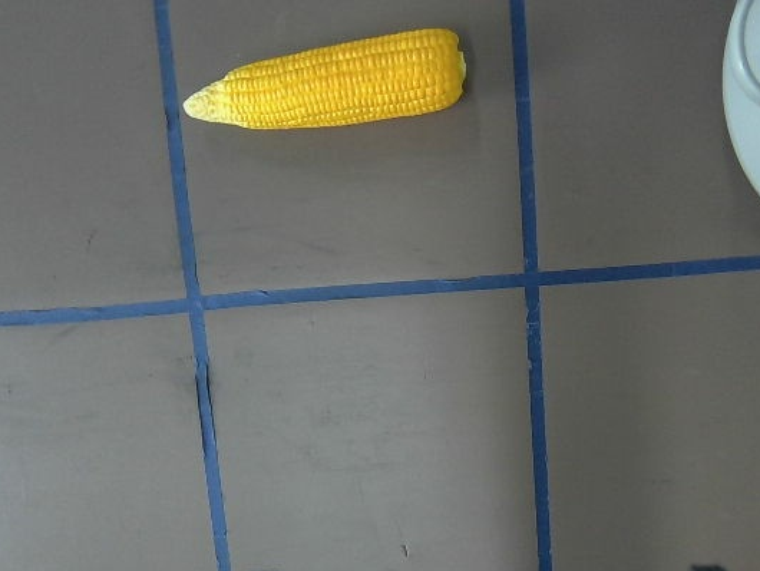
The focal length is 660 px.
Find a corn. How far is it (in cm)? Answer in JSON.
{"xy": [399, 75], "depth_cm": 40.6}
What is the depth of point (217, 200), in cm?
46.4
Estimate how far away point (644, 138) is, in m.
0.447
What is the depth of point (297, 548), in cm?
49.5
